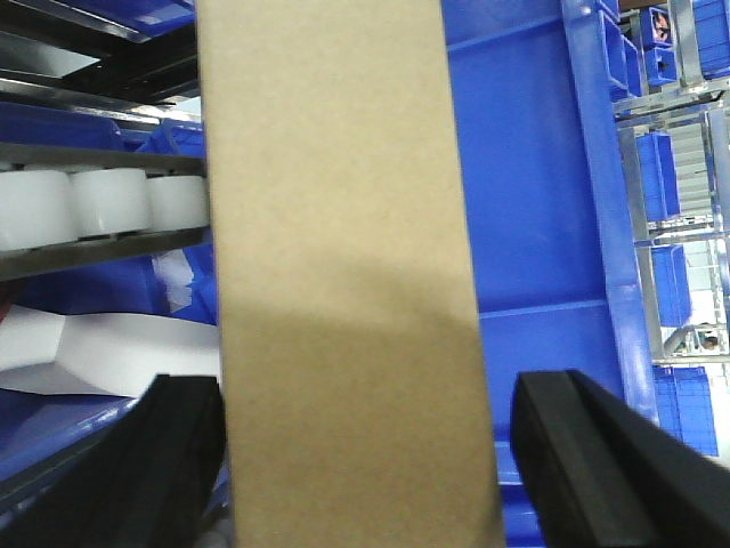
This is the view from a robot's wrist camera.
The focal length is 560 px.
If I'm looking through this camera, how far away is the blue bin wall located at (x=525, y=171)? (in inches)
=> 11.7
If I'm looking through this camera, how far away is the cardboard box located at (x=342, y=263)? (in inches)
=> 4.2
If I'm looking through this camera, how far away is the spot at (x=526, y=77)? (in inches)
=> 11.4
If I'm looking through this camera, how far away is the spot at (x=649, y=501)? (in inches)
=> 2.8
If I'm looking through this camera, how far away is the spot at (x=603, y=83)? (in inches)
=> 10.6
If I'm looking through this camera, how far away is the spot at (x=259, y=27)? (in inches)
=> 4.4
